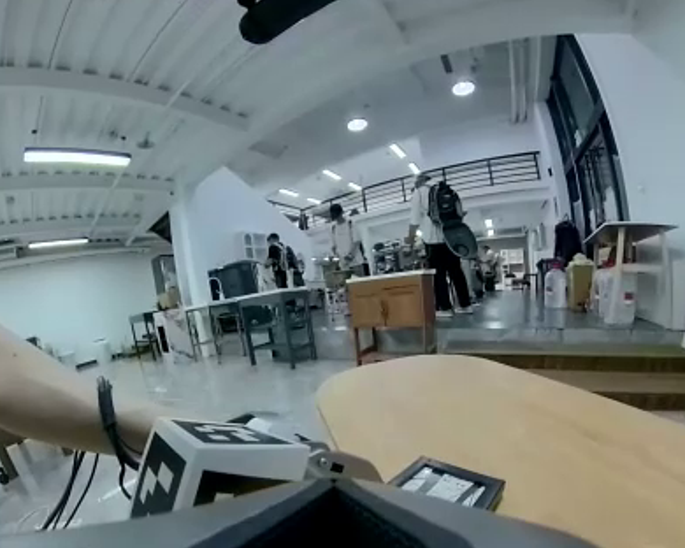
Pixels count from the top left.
Distance of the point at (x=155, y=185) from the lens?
about 12.2 ft
Distance, the point at (x=336, y=362) to the point at (x=185, y=461)?
about 8.2 ft
Relative to the camera, is the point at (x=185, y=461) farther off than the point at (x=115, y=164)? Yes or no?
no
